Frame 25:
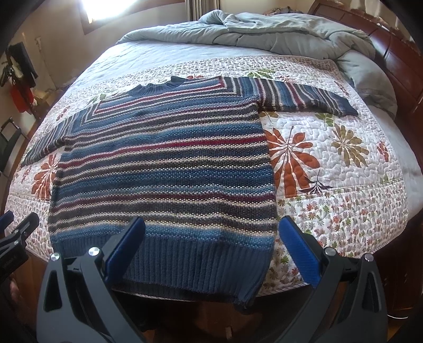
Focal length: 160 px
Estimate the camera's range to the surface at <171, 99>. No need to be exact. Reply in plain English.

The depth is 38 cm.

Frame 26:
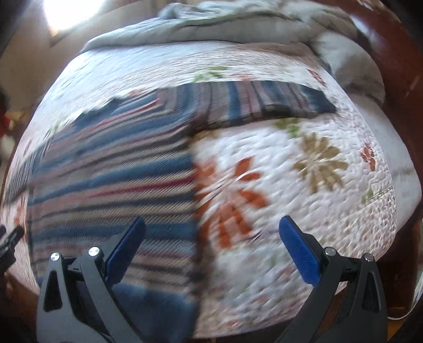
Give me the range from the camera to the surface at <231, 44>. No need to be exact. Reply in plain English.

Estimated at 48 cm.

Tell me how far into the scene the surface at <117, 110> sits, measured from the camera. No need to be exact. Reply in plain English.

Its depth is about 32 cm.

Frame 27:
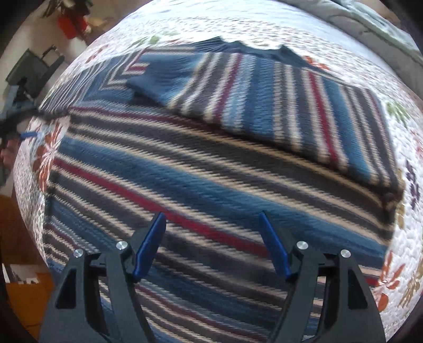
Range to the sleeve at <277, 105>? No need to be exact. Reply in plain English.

15 cm from the camera.

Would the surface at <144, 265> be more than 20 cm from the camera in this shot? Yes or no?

No

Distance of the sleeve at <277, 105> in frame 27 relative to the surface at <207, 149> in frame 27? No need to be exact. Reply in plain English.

I get 9 cm.

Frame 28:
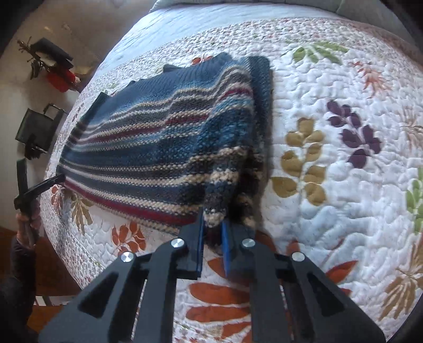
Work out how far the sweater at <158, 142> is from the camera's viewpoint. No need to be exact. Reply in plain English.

18 cm or so.

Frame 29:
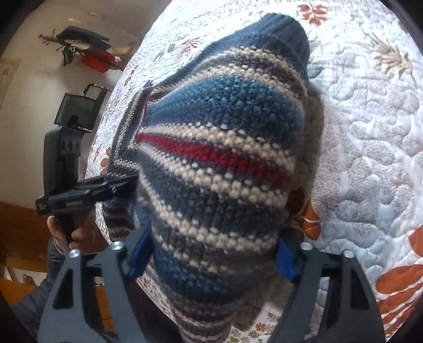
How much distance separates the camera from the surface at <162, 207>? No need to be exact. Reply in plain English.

Approximately 9 cm.

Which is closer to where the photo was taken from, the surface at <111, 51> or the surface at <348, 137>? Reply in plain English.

The surface at <348, 137> is closer to the camera.

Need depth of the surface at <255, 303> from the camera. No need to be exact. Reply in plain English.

Looks like 12 cm.

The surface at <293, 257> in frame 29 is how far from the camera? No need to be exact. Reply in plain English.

I'd estimate 7 cm.

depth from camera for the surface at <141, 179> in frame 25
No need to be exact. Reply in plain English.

It's roughly 27 cm from the lens.

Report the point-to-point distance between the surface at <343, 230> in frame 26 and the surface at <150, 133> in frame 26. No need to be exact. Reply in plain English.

About 37 cm.

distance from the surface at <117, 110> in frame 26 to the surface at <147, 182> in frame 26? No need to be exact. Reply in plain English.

Somewhere around 23 cm.

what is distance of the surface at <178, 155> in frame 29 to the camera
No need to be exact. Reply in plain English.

It's 8 cm away.

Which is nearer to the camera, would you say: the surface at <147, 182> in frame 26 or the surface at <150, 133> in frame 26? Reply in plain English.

The surface at <147, 182> in frame 26 is the nearer one.

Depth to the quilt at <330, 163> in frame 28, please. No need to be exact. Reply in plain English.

13 cm.

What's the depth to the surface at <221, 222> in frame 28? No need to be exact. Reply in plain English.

10 cm, roughly.

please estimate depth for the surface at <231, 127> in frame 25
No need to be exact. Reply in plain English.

About 31 cm from the camera.

